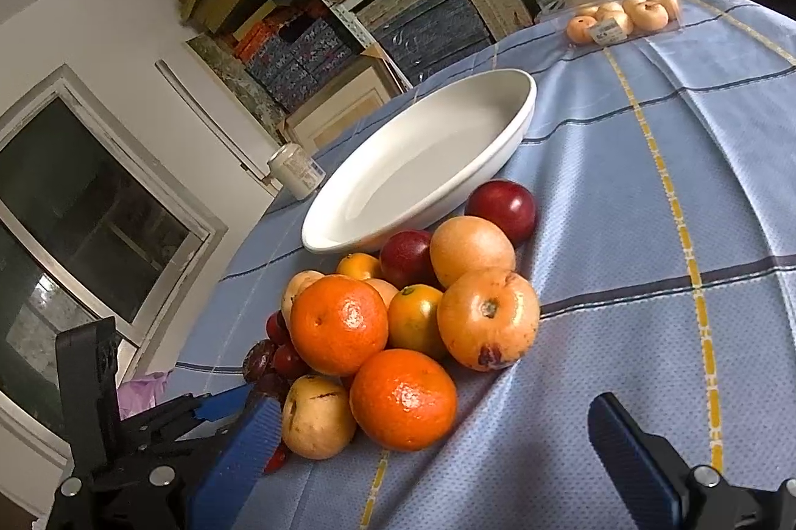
Q1. The orange seen at <403, 396> — how wide is it in reality?
1: 2.2 centimeters
2: 4.6 centimeters
3: 9.5 centimeters
4: 1.1 centimeters
A1. 2

Q2. Compute the depth of the white plate seen at <424, 162> in camera coordinates.
1: 36.4 centimeters
2: 10.8 centimeters
3: 19.8 centimeters
A2. 1

